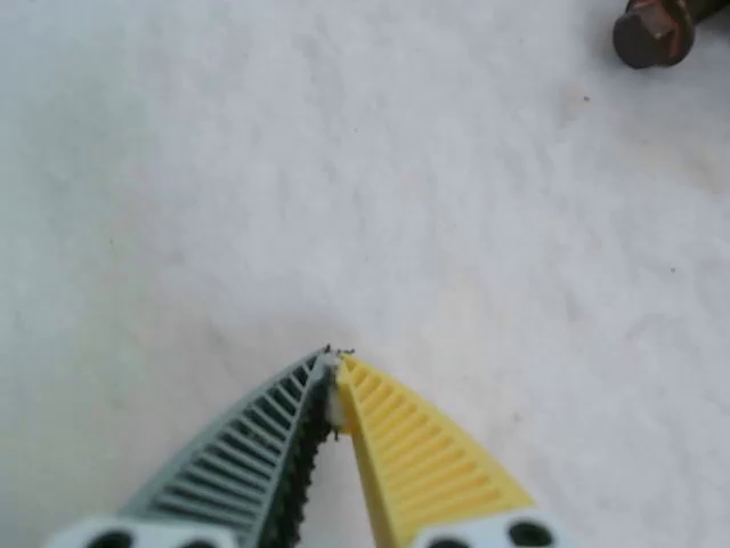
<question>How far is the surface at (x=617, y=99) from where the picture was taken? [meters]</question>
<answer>0.145 meters.</answer>
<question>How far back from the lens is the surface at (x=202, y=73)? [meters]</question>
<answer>0.166 meters.</answer>
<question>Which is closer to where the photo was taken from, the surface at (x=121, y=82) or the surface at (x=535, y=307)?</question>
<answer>The surface at (x=535, y=307).</answer>
